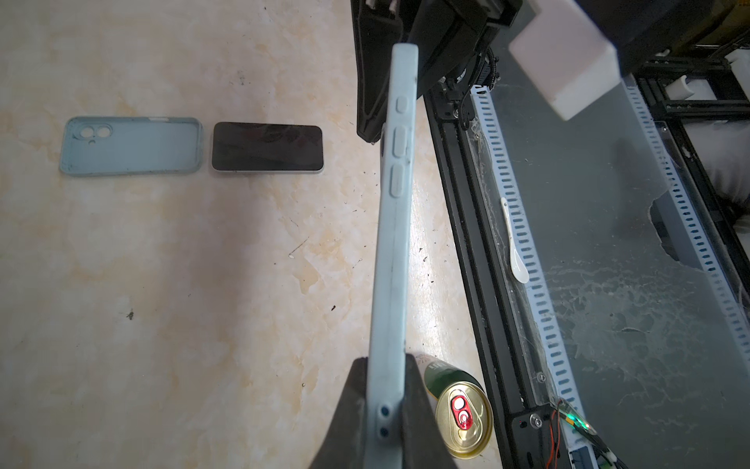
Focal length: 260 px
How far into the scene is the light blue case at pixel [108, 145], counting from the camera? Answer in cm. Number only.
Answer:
33.8
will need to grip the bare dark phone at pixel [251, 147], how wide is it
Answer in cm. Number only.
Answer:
6.9
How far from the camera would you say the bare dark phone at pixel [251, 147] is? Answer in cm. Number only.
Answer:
36.6
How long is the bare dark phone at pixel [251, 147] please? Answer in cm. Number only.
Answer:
14.7
